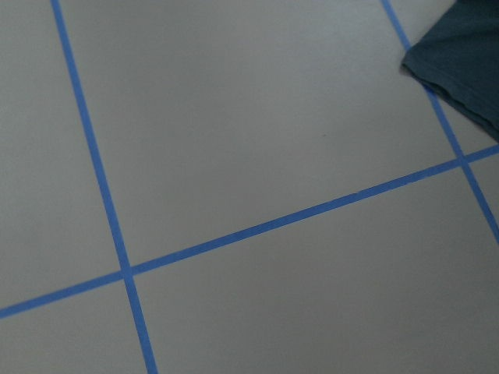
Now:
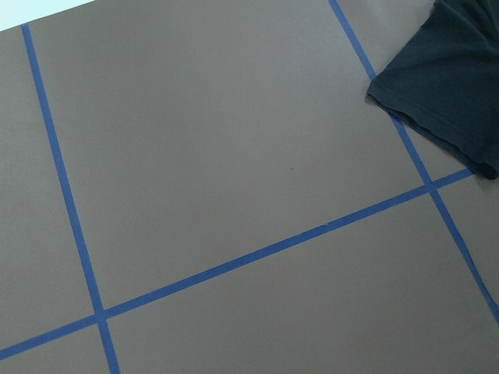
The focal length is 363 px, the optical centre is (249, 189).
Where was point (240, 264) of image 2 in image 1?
[271, 228]
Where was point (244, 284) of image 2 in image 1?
[274, 247]
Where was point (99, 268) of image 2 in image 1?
[126, 224]
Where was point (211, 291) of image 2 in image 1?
[241, 252]
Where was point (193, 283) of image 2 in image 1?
[223, 244]
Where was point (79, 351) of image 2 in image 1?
[104, 306]
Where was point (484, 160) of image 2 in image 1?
out of view
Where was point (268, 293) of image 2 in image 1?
[298, 258]
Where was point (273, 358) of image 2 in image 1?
[300, 322]
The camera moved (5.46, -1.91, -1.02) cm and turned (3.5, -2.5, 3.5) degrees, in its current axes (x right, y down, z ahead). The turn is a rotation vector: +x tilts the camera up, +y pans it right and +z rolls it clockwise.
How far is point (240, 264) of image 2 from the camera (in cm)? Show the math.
Match in image 1: (271, 228)
Lens distortion: small
With the camera's turn undone = (271, 228) rotated by (-3.5, 2.5, -3.5) degrees = (290, 249)
Disparity in x = 290 − 240 = 50 px
Pixels from centre = 290 − 249 = 41 px
Depth = (focal length × move right − pixels from centre × move ahead) ÷ disparity = (363 × 5.46 − 41 × (-1.02)) ÷ 50 = (1981.98 − (-41.82)) ÷ 50 = 2023.8 ÷ 50 = 40.5 cm
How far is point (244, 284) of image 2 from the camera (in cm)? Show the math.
Match in image 1: (274, 247)
Lens distortion: small
With the camera's turn undone = (274, 247) rotated by (-3.5, 2.5, -3.5) degrees = (295, 268)
Disparity in x = 295 − 244 = 51 px
Pixels from centre = 295 − 249 = 46 px
Depth = (focal length × move right − pixels from centre × move ahead) ÷ disparity = (363 × 5.46 − 46 × (-1.02)) ÷ 51 = (1981.98 − (-46.92)) ÷ 51 = 2028.9 ÷ 51 = 39.8 cm
